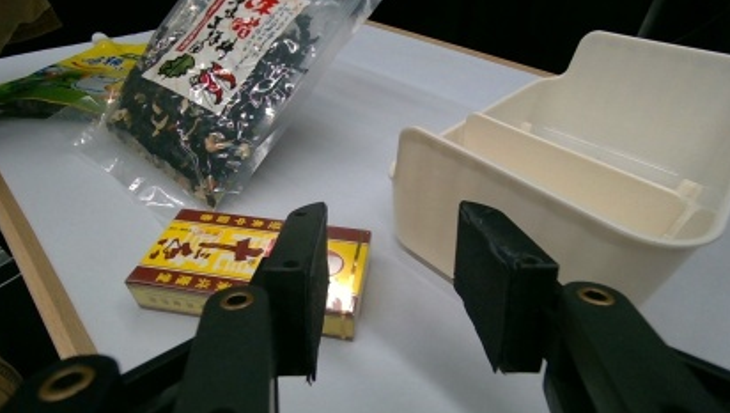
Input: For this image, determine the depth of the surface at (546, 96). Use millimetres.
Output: ~341 millimetres.
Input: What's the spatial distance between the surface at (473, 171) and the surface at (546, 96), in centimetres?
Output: ~22.5 centimetres.
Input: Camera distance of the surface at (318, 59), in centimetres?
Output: ~27.8 centimetres.
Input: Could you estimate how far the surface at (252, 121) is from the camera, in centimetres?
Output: ~28.0 centimetres.
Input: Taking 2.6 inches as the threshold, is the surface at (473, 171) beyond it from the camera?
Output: Yes.
